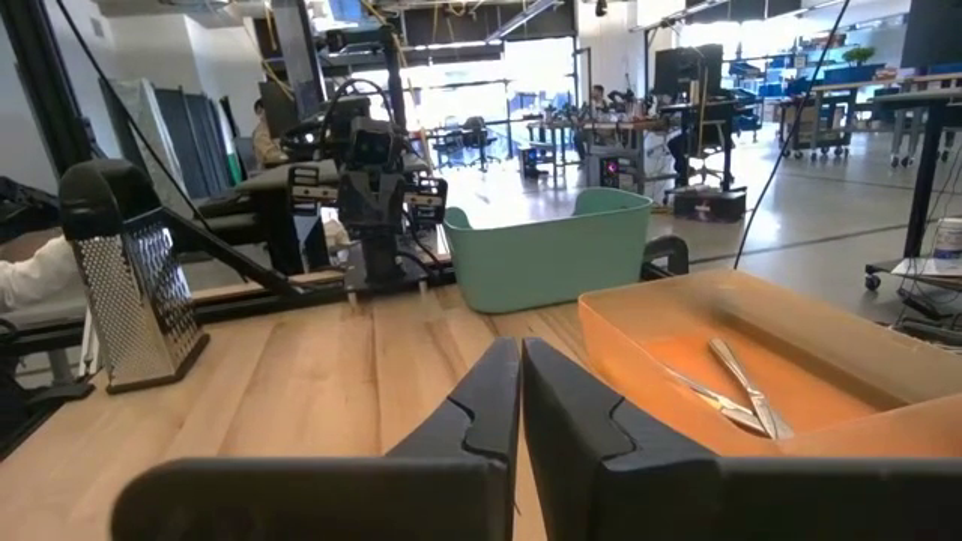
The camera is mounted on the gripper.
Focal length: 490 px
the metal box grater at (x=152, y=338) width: 10.0 cm.
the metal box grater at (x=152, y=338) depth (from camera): 53.0 cm.
